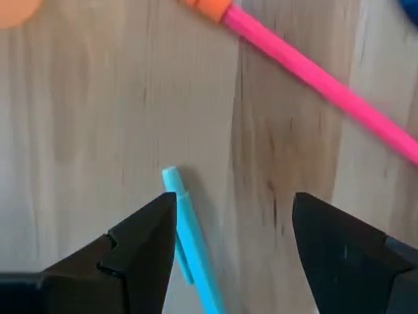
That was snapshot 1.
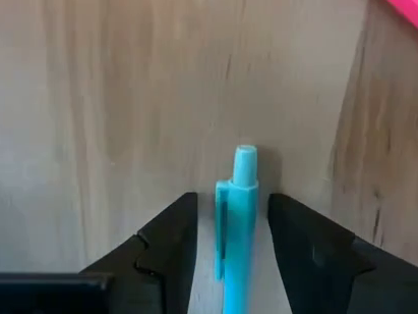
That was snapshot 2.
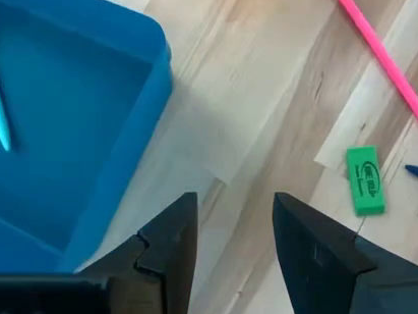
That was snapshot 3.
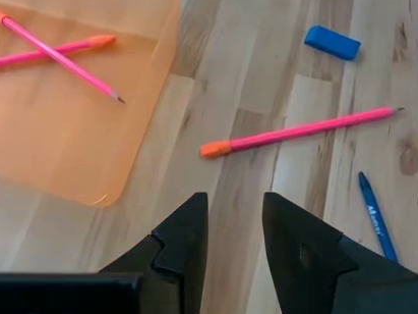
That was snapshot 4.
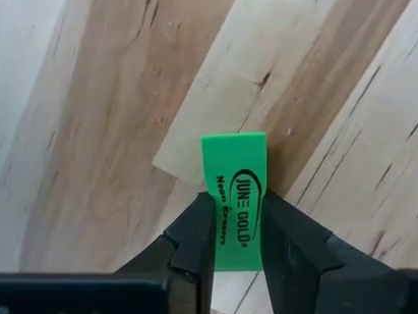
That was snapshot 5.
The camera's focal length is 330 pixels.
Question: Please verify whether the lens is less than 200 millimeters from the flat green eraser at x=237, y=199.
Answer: Yes

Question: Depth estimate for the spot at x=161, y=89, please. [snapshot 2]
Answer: 93 millimeters

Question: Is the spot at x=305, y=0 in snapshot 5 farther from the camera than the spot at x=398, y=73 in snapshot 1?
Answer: No

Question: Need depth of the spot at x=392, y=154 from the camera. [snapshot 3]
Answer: 233 millimeters

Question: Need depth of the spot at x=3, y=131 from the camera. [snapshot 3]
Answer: 264 millimeters

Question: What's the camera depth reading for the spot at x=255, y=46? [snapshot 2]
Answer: 88 millimeters

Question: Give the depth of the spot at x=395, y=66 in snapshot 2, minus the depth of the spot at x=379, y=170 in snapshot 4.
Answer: -183 millimeters

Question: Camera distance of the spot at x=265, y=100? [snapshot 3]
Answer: 248 millimeters

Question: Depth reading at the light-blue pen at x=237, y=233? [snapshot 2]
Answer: 103 millimeters

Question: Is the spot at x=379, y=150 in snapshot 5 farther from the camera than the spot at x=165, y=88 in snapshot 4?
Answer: No

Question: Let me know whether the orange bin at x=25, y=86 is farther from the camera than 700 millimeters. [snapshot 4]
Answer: No

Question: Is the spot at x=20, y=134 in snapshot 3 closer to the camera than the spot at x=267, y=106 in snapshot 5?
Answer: No

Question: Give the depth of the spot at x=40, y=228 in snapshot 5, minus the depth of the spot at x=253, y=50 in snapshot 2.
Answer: 27 millimeters

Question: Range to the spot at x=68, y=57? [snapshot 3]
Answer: 270 millimeters

